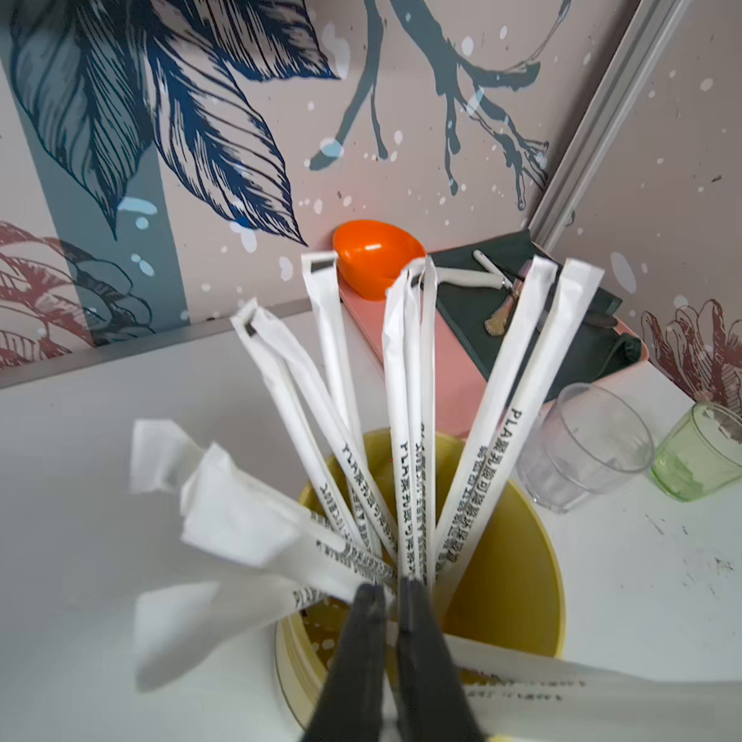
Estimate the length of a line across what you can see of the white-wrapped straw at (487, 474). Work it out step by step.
Actual size ≈ 16.3 cm
Opposite edges: (435, 589), (586, 263)
Size in pixels = √((586 - 435)² + (589 - 263)²) = 359 px
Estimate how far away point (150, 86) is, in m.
0.32
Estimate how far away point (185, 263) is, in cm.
41.6
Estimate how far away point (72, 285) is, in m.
0.37
